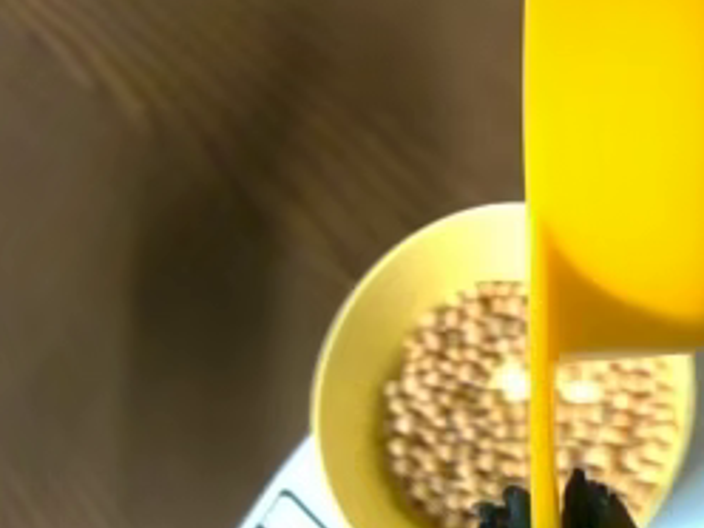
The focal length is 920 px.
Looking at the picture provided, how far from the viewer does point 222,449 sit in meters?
0.411

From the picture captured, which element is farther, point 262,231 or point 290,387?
point 262,231

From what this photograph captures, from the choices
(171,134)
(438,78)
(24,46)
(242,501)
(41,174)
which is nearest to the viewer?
(242,501)

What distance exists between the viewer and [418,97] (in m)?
0.430

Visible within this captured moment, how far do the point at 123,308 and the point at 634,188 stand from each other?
40.1 centimetres

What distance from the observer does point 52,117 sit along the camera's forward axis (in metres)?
0.542

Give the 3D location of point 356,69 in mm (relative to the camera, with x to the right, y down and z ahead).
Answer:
(4, -94, 454)

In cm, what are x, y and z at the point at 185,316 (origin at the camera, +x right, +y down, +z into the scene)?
(-7.3, 2.4, 44.7)

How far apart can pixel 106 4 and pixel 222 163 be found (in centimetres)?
15.2

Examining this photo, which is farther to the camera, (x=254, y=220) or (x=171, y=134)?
(x=171, y=134)

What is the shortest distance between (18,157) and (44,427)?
160 millimetres

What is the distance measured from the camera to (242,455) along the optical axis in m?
0.405

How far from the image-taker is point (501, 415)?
0.987 ft

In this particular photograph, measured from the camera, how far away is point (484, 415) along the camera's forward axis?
0.303m

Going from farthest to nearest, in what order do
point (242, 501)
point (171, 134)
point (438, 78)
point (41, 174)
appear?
point (41, 174) > point (171, 134) > point (438, 78) > point (242, 501)

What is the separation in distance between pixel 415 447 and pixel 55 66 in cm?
35.8

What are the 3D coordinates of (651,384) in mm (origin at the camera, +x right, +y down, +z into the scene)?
(91, 37, 270)

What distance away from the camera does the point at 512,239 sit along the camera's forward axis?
29.6cm

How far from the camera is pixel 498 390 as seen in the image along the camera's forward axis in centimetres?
30.4

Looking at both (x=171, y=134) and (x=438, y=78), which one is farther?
(x=171, y=134)

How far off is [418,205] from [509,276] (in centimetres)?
10.4

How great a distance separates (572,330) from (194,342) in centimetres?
36.0

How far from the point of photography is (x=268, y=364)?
415 millimetres
